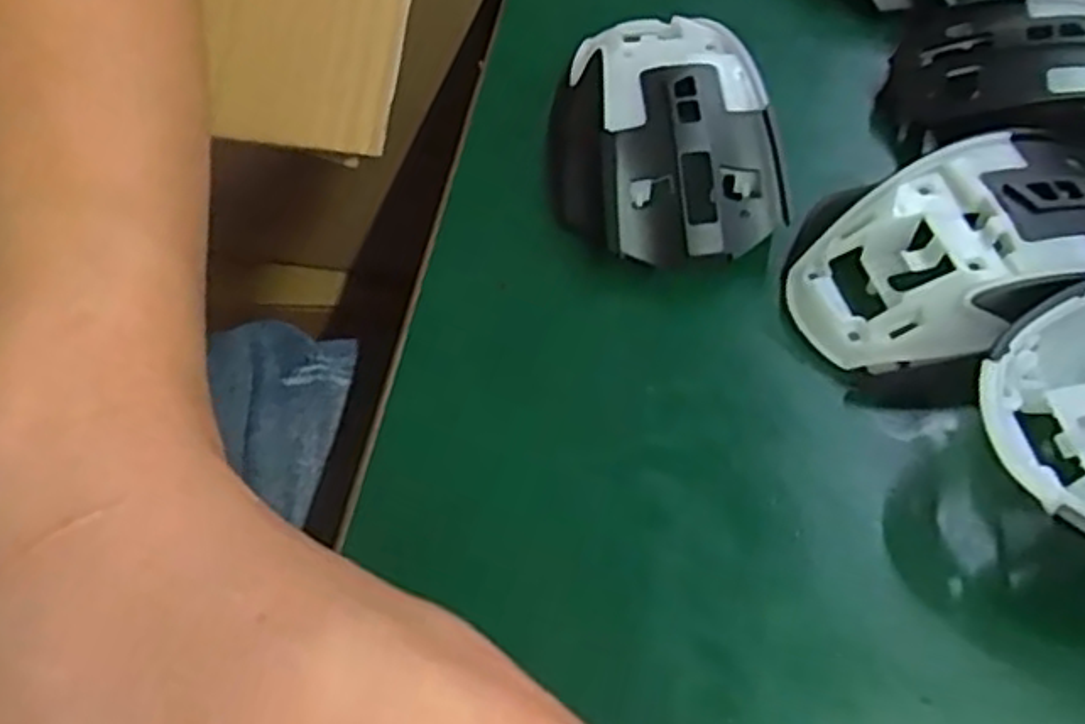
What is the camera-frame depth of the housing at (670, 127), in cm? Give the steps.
Opposite edges: (674, 15), (672, 267)
Actual span across the view ≈ 8.3 cm
Apparent span = sqrt((674 - 672)^2 + (267 - 15)^2) = 252 px
Focal length ≈ 950 px
Depth = focal length * actual span / apparent span = 950 * 8.3 / 252 = 31.3 cm
